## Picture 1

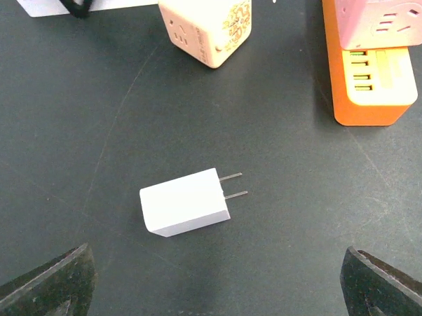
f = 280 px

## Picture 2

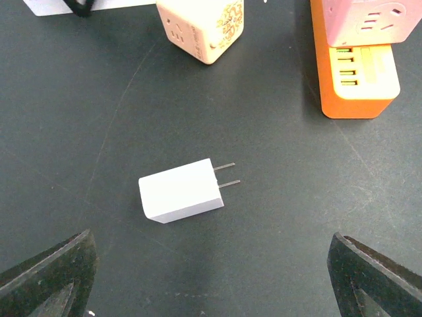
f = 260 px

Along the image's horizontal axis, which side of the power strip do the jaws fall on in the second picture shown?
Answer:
Left.
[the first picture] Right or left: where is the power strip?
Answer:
Right.
